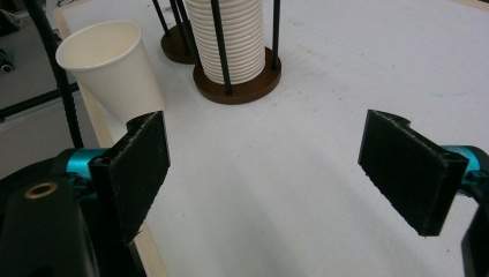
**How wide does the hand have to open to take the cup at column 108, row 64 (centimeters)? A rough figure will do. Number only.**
6

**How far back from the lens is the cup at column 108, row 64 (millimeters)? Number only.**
196

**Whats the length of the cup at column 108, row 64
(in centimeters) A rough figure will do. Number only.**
9

